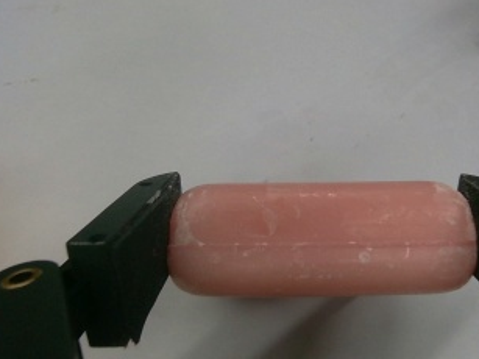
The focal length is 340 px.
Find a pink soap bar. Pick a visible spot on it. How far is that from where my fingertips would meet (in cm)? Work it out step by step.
Where the fingertips would meet: pixel (313, 194), depth ~ 11.4 cm
Pink soap bar: pixel (270, 239), depth ~ 7.9 cm
Forward = object depth - fingertip depth = 7.9 - 11.4 = -3.5 cm
Right of the fingertips ~ -1.3 cm
Down from the fingertips ~ 0.8 cm
Straight-line distance = sqrt(forward**2 + right**2 + down**2) = sqrt((-3.5)**2 + (-1.3)**2 + 0.8**2) = 3.8 cm
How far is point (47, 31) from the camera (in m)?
0.22
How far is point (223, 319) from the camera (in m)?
0.13
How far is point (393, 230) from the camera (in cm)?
7.9
